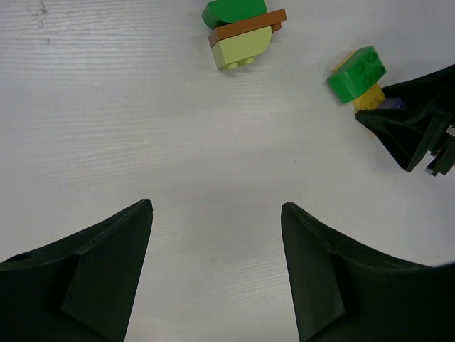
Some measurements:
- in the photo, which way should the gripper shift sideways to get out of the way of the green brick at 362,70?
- left
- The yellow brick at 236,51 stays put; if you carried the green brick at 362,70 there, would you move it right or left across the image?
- left
